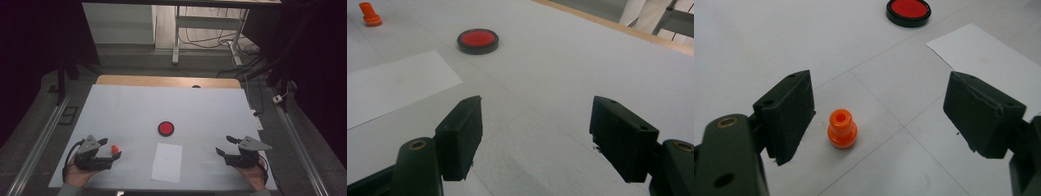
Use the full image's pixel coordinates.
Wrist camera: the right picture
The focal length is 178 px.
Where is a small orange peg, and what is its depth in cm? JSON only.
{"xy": [842, 129], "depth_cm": 13.7}
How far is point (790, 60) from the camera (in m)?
0.214
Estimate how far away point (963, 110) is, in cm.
8.8
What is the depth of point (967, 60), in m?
0.231
